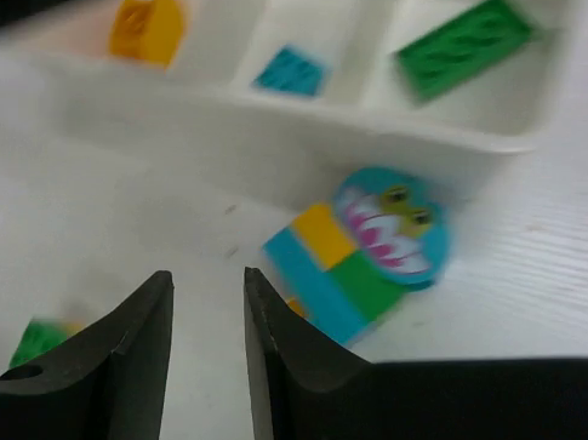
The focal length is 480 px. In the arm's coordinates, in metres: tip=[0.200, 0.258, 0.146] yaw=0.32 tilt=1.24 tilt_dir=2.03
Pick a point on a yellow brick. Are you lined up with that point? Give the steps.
Yellow brick: pixel (314, 227)
Going straight down, the gripper lands at: (305, 324)
Offset right in the picture ≈ 0.016 m
Offset up in the picture ≈ 0.042 m
Picture right, in the arm's axes = (cos(yaw), sin(yaw)) = (cos(0.32), sin(0.32)) = (0.949, 0.315)
Picture up, in the arm's axes = (-sin(yaw), cos(yaw)) = (-0.315, 0.949)
Move = offset right × picture right + offset up × picture up = 0.016 × (0.949, 0.315) + 0.042 × (-0.315, 0.949) = (0.002, 0.045) m
Goal = tip + move = (0.200, 0.258) + (0.002, 0.045) = (0.202, 0.303) m
Distance to move = √(0.002² + 0.045²) = 0.045 m
Lined up (within 0.02 m)? 0.045 ≥ 0.02, so no
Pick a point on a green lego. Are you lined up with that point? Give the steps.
Green lego: pixel (486, 33)
Going straight down, the gripper lands at: (305, 324)
Offset right in the picture ≈ 0.110 m
Offset up in the picture ≈ 0.139 m
Picture right, in the arm's axes = (cos(yaw), sin(yaw)) = (cos(0.32), sin(0.32)) = (0.949, 0.315)
Picture up, in the arm's axes = (-sin(yaw), cos(yaw)) = (-0.315, 0.949)
Move = offset right × picture right + offset up × picture up = 0.110 × (0.949, 0.315) + 0.139 × (-0.315, 0.949) = (0.061, 0.167) m
Goal = tip + move = (0.200, 0.258) + (0.061, 0.167) = (0.261, 0.425) m
Distance to move = √(0.061² + 0.167²) = 0.178 m
Lined up (within 0.02 m)? 0.178 ≥ 0.02, so no
